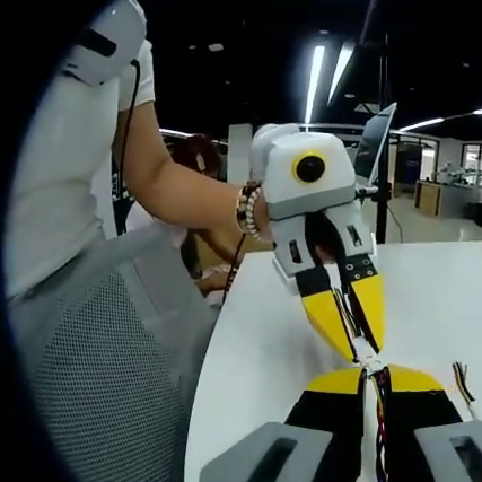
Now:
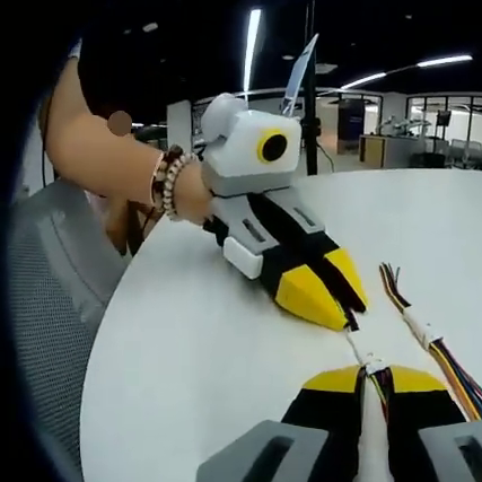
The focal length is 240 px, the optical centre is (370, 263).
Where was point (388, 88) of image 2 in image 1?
[445, 133]
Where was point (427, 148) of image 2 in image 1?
[480, 198]
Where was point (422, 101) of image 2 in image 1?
[477, 148]
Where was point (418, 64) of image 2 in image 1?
[474, 112]
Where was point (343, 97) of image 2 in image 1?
[401, 139]
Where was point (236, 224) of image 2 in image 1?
moved
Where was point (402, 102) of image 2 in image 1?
[458, 148]
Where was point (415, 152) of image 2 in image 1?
[470, 202]
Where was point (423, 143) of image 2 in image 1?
[477, 193]
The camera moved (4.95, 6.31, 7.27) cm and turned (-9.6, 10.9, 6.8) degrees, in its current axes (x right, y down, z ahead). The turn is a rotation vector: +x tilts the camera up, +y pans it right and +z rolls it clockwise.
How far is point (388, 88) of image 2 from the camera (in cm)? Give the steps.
Same point in image 1: (445, 133)
Lens distortion: too large to triangulate
Estimated depth ≈ 528.0 cm
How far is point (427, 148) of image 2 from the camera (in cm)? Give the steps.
Same point in image 1: (480, 198)
Lens distortion: too large to triangulate
Estimated depth ≈ 497.4 cm
